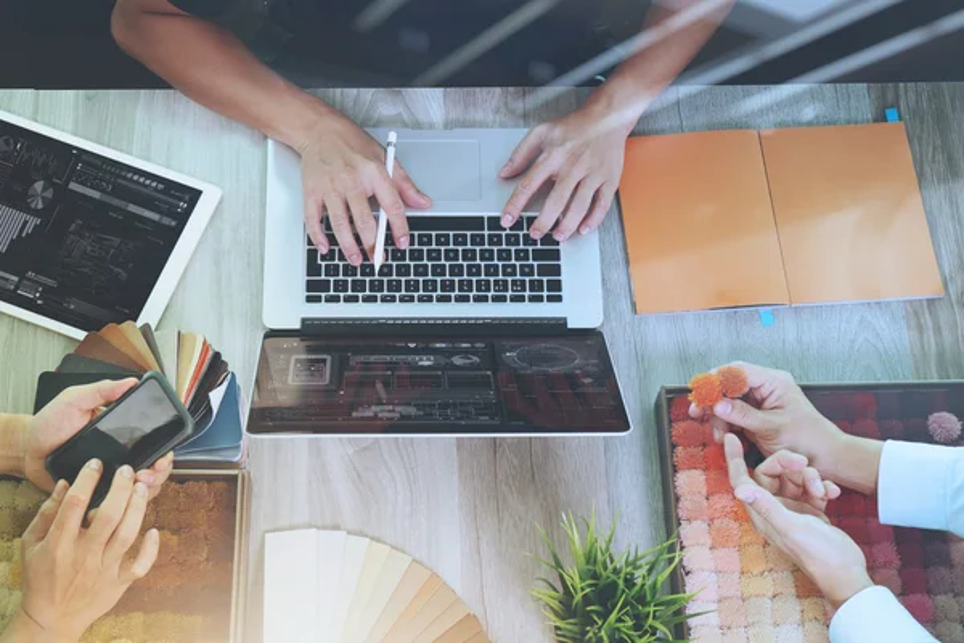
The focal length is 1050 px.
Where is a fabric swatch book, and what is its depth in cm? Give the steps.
Pixel: (775, 219)
Edge pixels: (624, 219), (926, 219)
Apparent span = 926 − 624 = 302 px
Actual span ≈ 34.0 cm
Depth = focal length × actual span ÷ apparent span = 1050 × 34.0 ÷ 302 = 118.2 cm
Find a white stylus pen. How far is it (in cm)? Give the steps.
Pixel: (381, 209)
Edge pixels: (376, 274), (392, 132)
Apparent span = √((392 − 376)² + (274 − 132)²) = 143 px
Actual span ≈ 15.1 cm
Depth = focal length × actual span ÷ apparent span = 1050 × 15.1 ÷ 143 = 110.9 cm
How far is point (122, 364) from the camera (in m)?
1.07
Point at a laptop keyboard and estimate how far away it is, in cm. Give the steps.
Pixel: (444, 267)
Edge pixels: (306, 277), (559, 261)
Apparent span = √((559 − 306)² + (277 − 261)²) = 254 px
Actual span ≈ 27.7 cm
Depth = focal length × actual span ÷ apparent span = 1050 × 27.7 ÷ 254 = 114.5 cm
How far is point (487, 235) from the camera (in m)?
1.15
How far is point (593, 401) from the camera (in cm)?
107.8
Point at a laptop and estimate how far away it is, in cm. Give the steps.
Pixel: (434, 314)
Edge pixels: (264, 301), (598, 323)
Apparent span = √((598 − 264)² + (323 − 301)²) = 335 px
Actual span ≈ 35.9 cm
Depth = focal length × actual span ÷ apparent span = 1050 × 35.9 ÷ 335 = 112.5 cm
